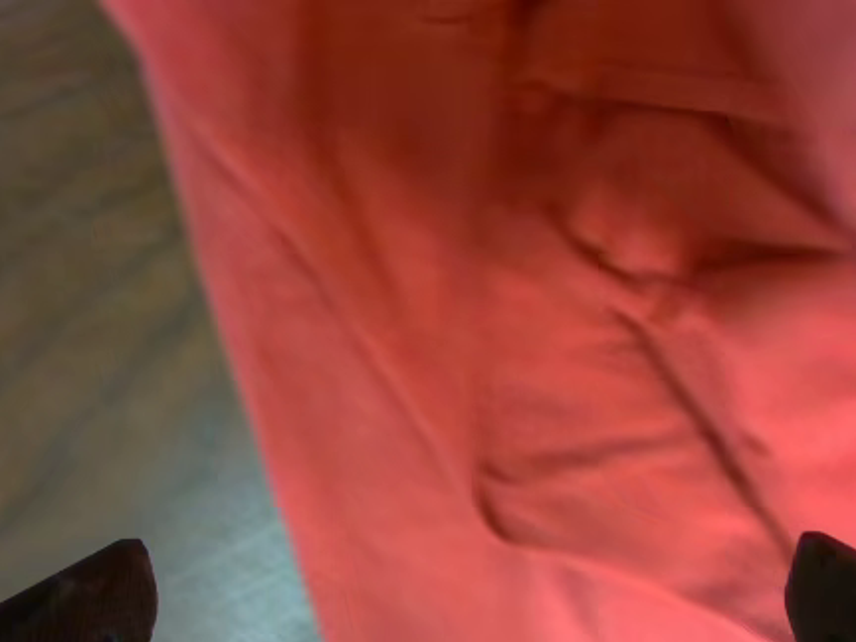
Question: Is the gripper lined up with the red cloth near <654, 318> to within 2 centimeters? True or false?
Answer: False.

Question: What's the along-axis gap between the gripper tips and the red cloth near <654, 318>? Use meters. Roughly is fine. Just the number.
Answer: 0.07

